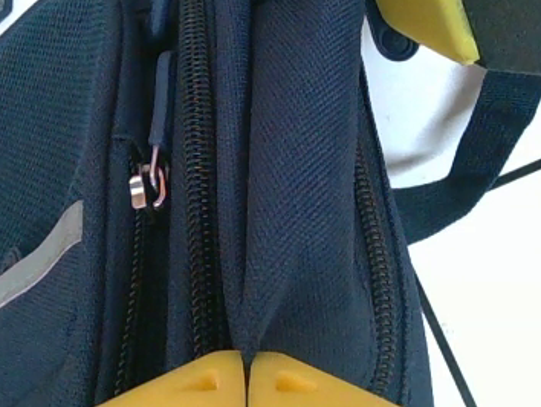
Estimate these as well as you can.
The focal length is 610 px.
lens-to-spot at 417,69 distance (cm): 26.2
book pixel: Book not visible
